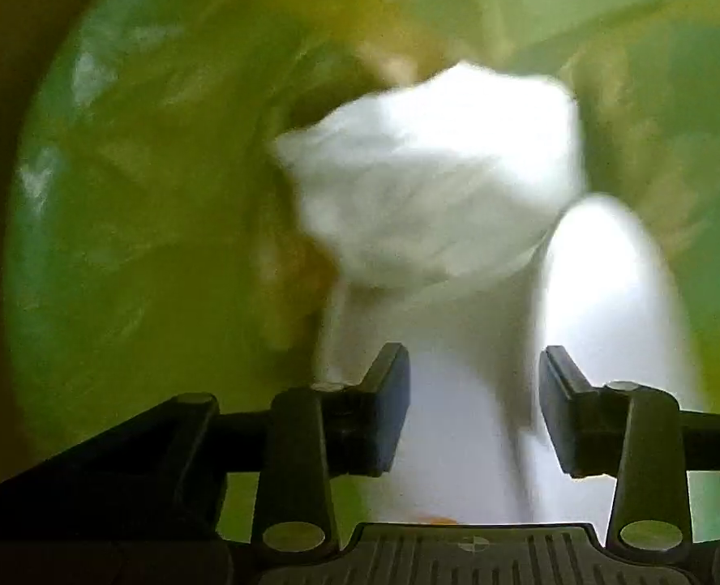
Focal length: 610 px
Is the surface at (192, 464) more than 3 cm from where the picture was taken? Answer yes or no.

yes

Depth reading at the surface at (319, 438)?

8.8 cm

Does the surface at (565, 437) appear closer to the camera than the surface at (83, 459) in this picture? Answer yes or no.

no

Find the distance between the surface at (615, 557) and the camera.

5.8 cm

